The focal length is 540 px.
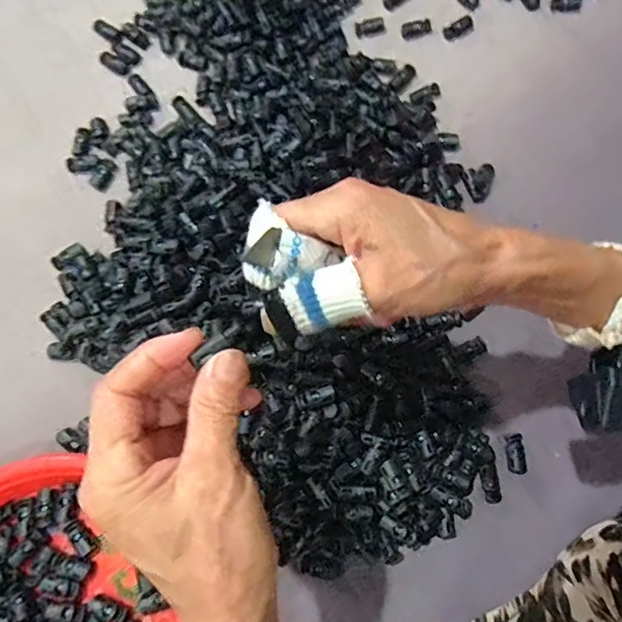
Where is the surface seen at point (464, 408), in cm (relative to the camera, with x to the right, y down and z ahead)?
(11.7, 7.4, 39.4)

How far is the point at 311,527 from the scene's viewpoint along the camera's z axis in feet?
1.230

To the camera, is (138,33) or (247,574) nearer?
(247,574)

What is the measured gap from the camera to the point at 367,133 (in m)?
0.431

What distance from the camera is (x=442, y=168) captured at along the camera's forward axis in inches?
17.12

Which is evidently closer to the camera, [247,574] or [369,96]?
[247,574]

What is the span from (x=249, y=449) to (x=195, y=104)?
0.309 m

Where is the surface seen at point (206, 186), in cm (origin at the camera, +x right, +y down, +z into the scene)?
(-7.9, -9.6, 42.7)

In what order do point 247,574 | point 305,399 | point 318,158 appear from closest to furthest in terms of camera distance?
1. point 247,574
2. point 305,399
3. point 318,158

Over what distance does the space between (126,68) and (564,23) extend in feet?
1.338

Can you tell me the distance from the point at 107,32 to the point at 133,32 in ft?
0.079

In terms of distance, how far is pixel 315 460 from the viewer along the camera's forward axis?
377 mm

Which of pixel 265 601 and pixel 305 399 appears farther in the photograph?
pixel 305 399

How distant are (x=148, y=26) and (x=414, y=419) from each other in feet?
1.426

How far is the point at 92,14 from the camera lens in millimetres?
544

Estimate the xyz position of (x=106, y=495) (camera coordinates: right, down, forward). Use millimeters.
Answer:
(-75, 69, 207)

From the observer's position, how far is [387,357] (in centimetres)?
39.3

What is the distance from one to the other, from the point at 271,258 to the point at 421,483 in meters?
0.220

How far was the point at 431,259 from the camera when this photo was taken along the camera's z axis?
0.221 metres

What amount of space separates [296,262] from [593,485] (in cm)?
28.8

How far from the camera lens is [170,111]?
498 millimetres

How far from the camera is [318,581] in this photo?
0.382m

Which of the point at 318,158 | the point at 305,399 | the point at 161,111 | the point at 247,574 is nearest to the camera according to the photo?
the point at 247,574
